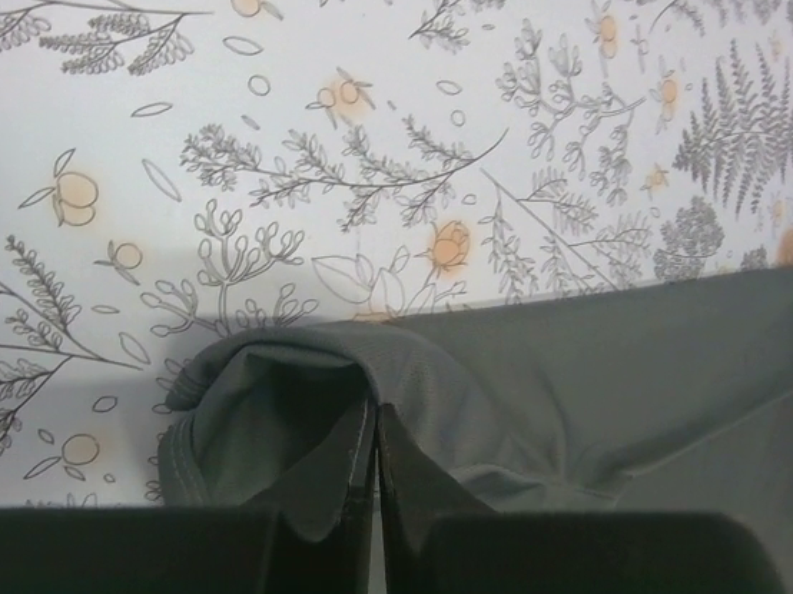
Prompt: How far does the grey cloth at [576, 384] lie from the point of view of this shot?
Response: 10.7 inches

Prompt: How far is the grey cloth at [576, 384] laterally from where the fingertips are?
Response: right: 3.8 inches

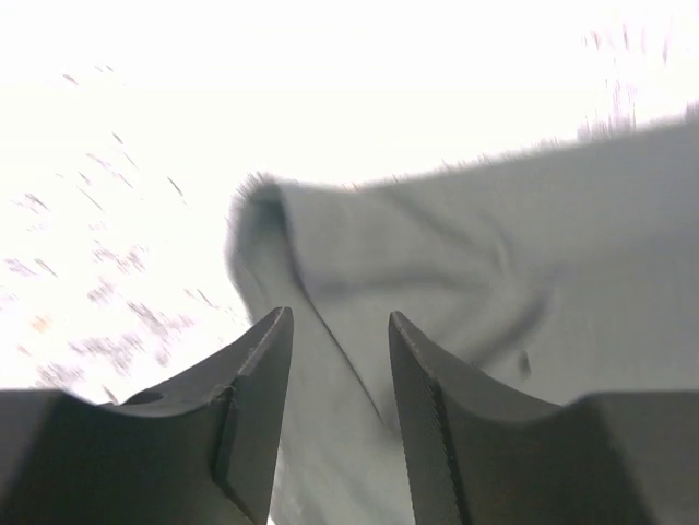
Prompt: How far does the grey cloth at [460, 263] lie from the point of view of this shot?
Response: 11.6 inches

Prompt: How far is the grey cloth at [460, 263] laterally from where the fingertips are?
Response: right: 3.2 inches

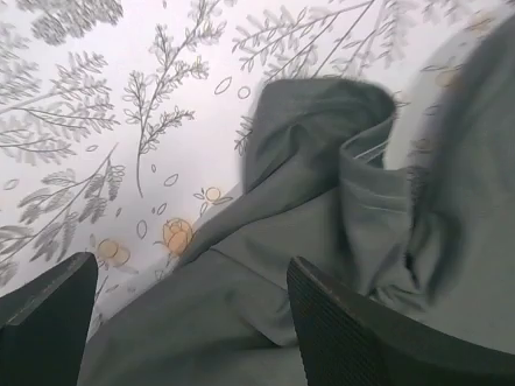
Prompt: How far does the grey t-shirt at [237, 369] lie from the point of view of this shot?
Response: 10.2 inches

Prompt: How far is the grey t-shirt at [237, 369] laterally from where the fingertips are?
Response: right: 1.1 inches

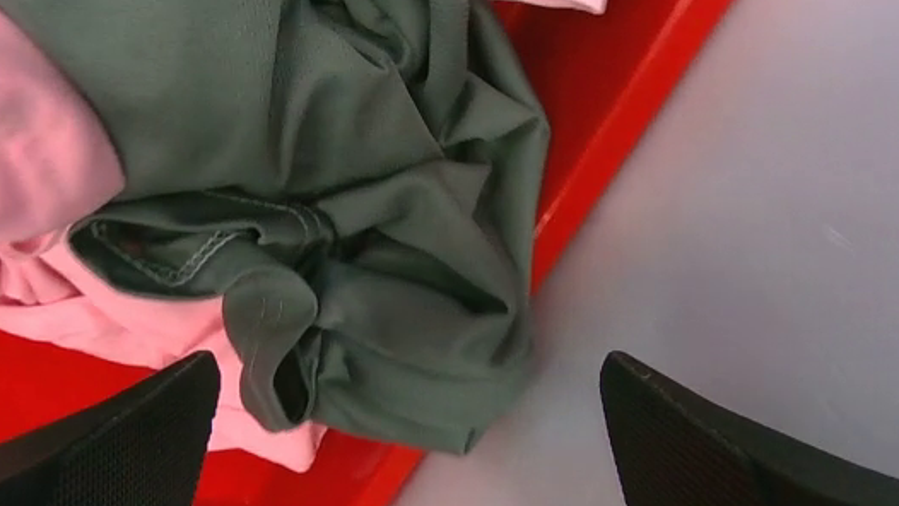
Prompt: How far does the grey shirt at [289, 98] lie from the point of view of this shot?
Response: 6.3 inches

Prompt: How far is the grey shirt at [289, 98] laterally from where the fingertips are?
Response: left: 1.1 inches

